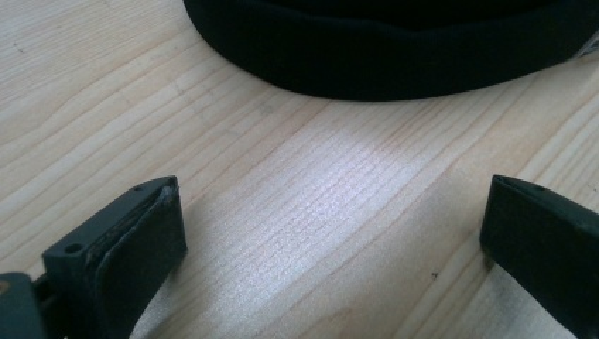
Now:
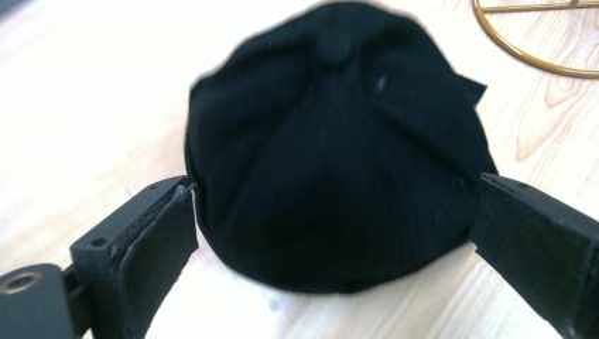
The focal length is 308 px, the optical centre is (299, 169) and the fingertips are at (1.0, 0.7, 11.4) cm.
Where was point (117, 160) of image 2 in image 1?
out of view
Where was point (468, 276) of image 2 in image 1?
[589, 102]
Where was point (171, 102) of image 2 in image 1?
out of view
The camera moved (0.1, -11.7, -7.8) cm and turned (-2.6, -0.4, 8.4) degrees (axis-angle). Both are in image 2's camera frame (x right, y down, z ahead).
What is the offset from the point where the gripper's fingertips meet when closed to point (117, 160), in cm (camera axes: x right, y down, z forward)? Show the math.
Match in image 1: out of view, so can't triangulate
Estimated depth ≈ 25.2 cm
Right of the camera = (x - centre x) × depth / focal length = (117 - 299) × 25.2 / 308 = -14.9 cm
Down from the camera = (y - centre y) × depth / focal length = (160 - 169) × 25.2 / 308 = -0.7 cm
Offset = (right, down, depth) - fingertips = (-14.9, -0.7, 25.2) - (1.0, 0.7, 11.4) = (-15.9, -1.4, 13.8) cm
If I closed now, would that point be between the fingertips? no
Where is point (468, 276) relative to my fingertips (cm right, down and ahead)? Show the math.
Match in image 1: (589, 102)
Lens distortion: small
With the camera's turn undone = (589, 102) rotated by (2.6, 0.4, -8.4) degrees = (583, 44)
Parallax in y = 44 - 276 = -232 px
Pixels from centre = 44 - 169 = -125 px
Depth = (focal length × move down - pixels from centre × move ahead) / parallax = (308 × (-11.7) - (-125) × (-7.8)) / (-232) = (-3603.6 - 975) / (-232) = -4578.6 / (-232) = 19.7 cm
Right of the camera = (x - centre x) × depth / focal length = (468 - 299) × 19.7 / 308 = 10.8 cm
Down from the camera = (y - centre y) × depth / focal length = (276 - 169) × 19.7 / 308 = 6.8 cm
Offset = (right, down, depth) - fingertips = (10.8, 6.8, 19.7) - (1.0, 0.7, 11.4) = (9.8, 6.1, 8.3) cm
If I closed now, would that point be between the fingertips? no
